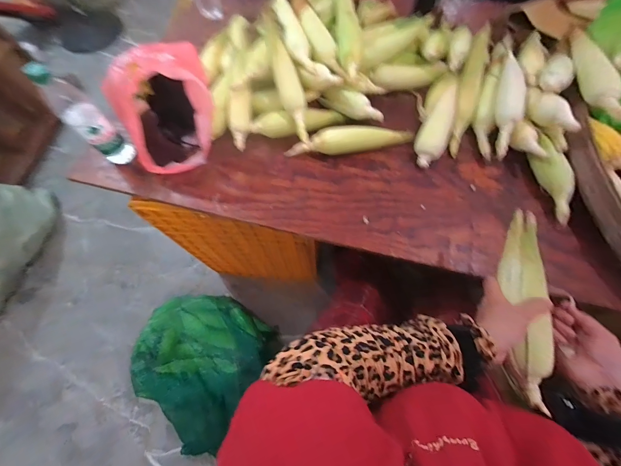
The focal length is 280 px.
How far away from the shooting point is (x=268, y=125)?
65.7 cm

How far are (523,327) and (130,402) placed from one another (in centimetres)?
135.8

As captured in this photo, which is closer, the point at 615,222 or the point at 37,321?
the point at 615,222

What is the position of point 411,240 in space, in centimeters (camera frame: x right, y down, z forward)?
(21.4, 1.6, 58.7)

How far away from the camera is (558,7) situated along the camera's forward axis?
813 millimetres

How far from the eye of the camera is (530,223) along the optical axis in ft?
1.362

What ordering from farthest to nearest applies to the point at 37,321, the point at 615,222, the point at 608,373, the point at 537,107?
the point at 37,321 → the point at 537,107 → the point at 615,222 → the point at 608,373

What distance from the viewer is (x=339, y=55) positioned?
2.119 feet

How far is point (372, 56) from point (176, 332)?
108.7 centimetres

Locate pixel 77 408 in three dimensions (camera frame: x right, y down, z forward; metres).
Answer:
(-0.928, 0.697, 1.106)

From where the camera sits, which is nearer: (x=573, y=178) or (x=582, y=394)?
(x=582, y=394)

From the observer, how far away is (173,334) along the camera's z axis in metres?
1.029

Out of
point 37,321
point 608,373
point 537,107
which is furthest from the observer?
point 37,321

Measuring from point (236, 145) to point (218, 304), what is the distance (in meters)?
0.629

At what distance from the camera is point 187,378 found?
0.928 m

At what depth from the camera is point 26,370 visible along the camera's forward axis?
3.814 feet

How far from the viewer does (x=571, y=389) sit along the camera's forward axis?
0.357 metres

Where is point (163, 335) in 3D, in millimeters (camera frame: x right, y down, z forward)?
(-531, 369, 1002)

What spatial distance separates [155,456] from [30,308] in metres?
0.864

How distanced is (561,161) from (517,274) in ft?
1.269

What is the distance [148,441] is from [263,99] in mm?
1266

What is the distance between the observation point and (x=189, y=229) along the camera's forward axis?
0.794 metres

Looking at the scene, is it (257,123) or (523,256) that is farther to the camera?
(257,123)
